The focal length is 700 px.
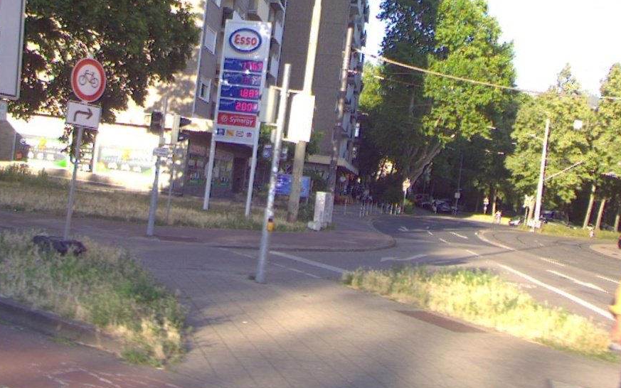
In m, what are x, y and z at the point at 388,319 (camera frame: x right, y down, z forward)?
(1.04, 1.66, 9.82)

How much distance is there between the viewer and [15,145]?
39.8m

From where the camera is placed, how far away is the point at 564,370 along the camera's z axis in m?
8.21

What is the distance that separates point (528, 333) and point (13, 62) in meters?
7.75

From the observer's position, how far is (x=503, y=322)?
34.1 feet

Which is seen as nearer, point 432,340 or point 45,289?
point 45,289

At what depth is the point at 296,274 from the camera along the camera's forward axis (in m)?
13.8

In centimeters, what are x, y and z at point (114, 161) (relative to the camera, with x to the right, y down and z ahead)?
(-1122, -176, 3916)

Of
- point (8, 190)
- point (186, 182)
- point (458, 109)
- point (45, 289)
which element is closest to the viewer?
point (45, 289)

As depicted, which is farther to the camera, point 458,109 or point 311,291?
point 458,109

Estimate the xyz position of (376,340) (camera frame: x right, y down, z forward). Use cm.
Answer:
(75, 163, 825)

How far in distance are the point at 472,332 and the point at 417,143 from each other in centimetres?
6788

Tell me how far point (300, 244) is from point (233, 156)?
30085 millimetres

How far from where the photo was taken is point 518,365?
8098mm

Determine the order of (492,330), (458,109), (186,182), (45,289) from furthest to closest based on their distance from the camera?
1. (458,109)
2. (186,182)
3. (492,330)
4. (45,289)

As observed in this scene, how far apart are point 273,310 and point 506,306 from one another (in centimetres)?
409

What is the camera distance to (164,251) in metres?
15.2

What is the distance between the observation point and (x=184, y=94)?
127ft

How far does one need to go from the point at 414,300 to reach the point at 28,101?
14.9 m

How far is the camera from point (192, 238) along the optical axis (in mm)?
18544

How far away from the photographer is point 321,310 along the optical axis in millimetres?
9672

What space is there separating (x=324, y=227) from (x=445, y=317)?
16.8 metres
